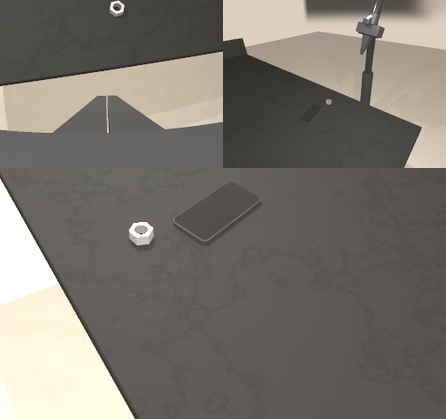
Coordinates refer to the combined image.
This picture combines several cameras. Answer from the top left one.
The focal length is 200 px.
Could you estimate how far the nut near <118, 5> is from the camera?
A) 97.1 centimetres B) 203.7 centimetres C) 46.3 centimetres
C)
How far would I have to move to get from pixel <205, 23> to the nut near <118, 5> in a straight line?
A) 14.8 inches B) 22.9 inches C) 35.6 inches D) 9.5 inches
D)
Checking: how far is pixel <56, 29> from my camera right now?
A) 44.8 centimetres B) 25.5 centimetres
A)
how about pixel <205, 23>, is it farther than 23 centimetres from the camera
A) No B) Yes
B)
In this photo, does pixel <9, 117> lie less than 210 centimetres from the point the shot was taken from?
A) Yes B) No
A)
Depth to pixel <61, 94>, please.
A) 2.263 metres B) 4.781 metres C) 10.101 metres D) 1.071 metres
D)
